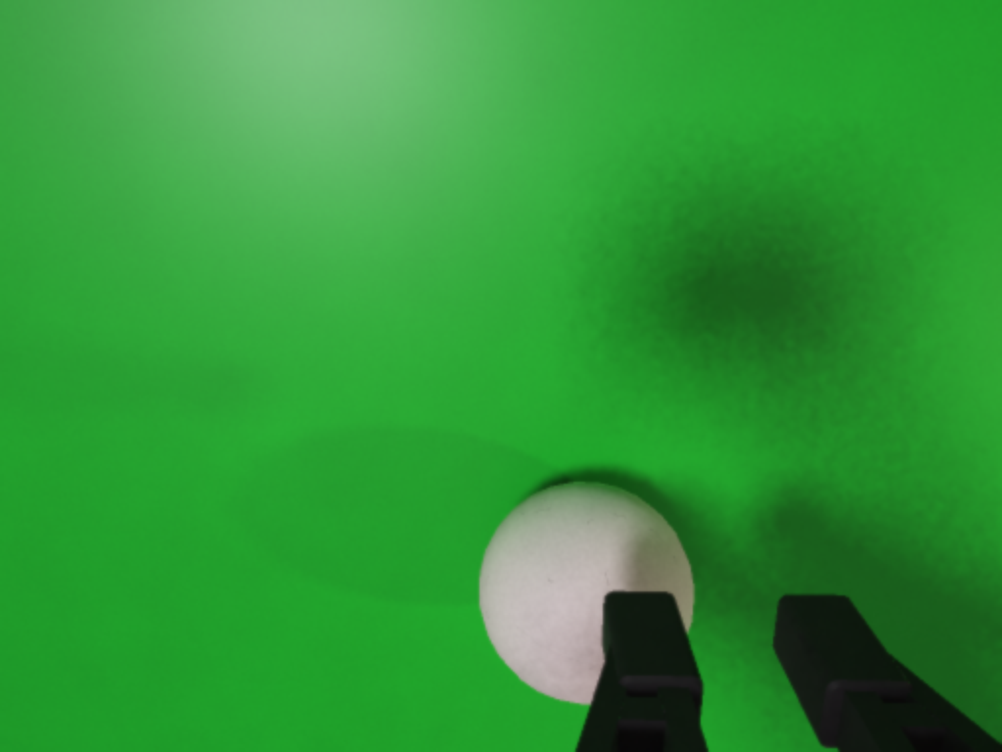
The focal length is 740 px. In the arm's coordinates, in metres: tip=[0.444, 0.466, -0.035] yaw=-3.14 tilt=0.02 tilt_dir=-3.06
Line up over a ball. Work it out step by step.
Ball: pixel (570, 578)
Spot straight below the gripper: (650, 455)
Error right in the picture ≈ -0.019 m
Error up in the picture ≈ -0.007 m
Picture right, in the arm's axes = (cos(yaw), sin(yaw)) = (cos(-3.14), sin(-3.14)) = (-1.000, -0.002)
Picture up, in the arm's axes = (-sin(yaw), cos(yaw)) = (0.002, -1.000)
Move = error right × picture right + error up × picture up = -0.019 × (-1.000, -0.002) + (-0.007) × (0.002, -1.000) = (0.019, 0.007) m
Goal = tip + move = (0.444, 0.466) + (0.019, 0.007) = (0.463, 0.473) m
Distance to move = √(0.019² + 0.007²) = 0.02025 m
Lined up before the move (within 0.02 m)? 0.02025 ≥ 0.02, so no
